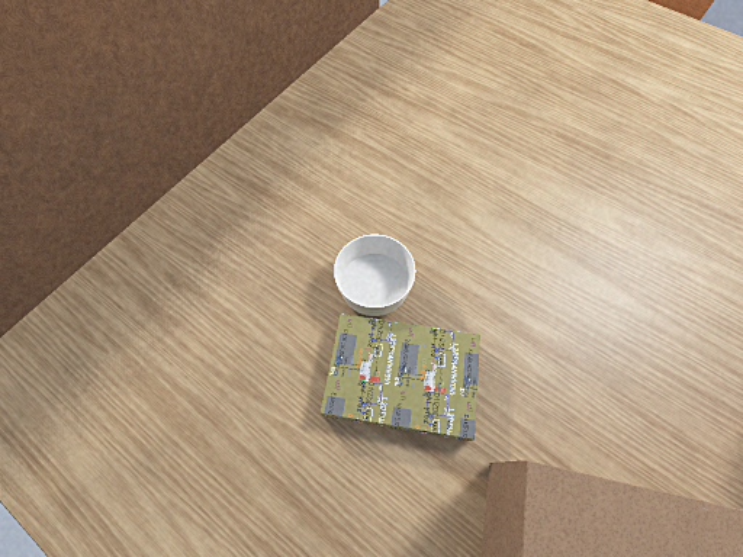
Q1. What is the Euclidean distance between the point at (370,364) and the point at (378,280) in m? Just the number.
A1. 0.107

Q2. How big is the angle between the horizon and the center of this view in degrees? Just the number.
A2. 65

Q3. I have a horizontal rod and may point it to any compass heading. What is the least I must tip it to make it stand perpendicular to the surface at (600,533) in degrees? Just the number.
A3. 90

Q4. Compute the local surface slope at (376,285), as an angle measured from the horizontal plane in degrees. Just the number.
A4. 0

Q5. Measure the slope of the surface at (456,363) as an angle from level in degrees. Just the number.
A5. 0

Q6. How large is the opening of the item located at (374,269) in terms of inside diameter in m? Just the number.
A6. 0.086

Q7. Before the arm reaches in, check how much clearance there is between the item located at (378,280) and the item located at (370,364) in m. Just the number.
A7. 0.007

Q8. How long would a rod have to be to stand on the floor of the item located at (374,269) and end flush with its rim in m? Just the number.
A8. 0.037

